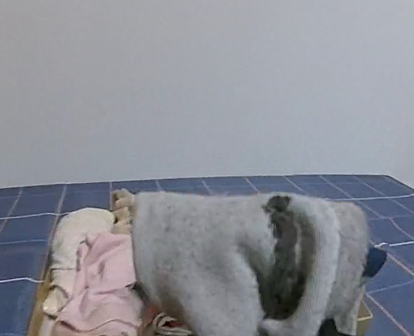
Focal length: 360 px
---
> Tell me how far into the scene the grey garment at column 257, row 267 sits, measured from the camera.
About 93 millimetres.
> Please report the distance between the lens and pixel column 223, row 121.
Around 711 millimetres.
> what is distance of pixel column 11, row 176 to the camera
It's roughly 634 millimetres from the lens.
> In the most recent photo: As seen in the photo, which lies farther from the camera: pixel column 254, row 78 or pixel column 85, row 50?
My answer is pixel column 254, row 78.
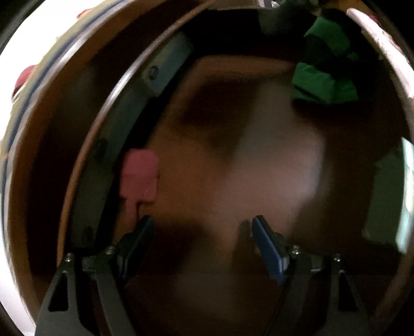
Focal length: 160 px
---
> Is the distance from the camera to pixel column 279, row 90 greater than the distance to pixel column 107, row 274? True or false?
True.
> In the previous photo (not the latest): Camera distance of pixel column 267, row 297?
Looks like 93 millimetres.
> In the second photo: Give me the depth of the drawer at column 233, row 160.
The drawer at column 233, row 160 sits about 145 millimetres away.
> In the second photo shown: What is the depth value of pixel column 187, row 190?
Close to 153 millimetres.
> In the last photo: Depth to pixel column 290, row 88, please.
About 143 millimetres.
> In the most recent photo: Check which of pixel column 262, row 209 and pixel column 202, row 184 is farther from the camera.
Pixel column 202, row 184, by depth.
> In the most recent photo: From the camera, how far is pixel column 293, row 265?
It's 62 millimetres away.
